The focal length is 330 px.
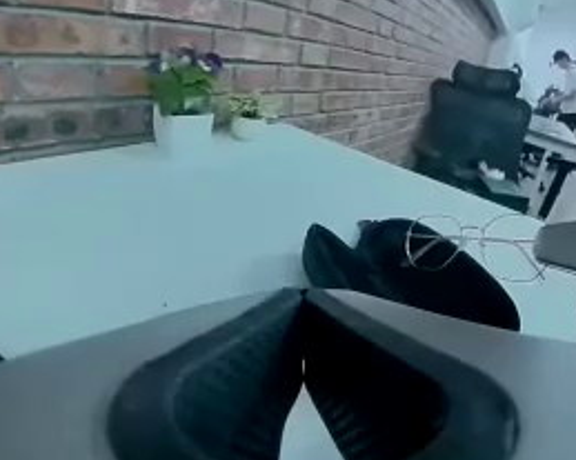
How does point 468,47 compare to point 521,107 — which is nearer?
point 521,107

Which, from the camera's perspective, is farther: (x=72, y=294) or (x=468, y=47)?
(x=468, y=47)

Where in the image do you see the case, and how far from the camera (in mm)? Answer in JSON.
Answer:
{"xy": [419, 272], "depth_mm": 290}

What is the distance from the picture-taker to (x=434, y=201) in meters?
0.501

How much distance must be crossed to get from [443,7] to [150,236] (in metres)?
1.623

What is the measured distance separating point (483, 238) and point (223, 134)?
45.5cm

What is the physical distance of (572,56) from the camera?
3009mm

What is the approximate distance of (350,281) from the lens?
0.872 ft

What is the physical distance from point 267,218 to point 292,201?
0.057 meters

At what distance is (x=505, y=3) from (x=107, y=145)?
9.233ft

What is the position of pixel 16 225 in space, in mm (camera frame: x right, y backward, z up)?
(-254, -276, -11)

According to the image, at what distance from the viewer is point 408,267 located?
0.971ft

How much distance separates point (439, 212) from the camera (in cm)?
47.4

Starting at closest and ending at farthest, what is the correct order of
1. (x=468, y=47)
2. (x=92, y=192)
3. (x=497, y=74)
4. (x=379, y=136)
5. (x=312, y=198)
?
(x=92, y=192) → (x=312, y=198) → (x=379, y=136) → (x=497, y=74) → (x=468, y=47)

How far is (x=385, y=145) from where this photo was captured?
1.328 meters

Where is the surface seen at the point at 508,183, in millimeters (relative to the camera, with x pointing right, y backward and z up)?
(922, -1252, 151)

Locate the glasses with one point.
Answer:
[472,234]

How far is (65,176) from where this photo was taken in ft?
1.186

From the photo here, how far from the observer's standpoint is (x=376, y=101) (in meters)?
1.073
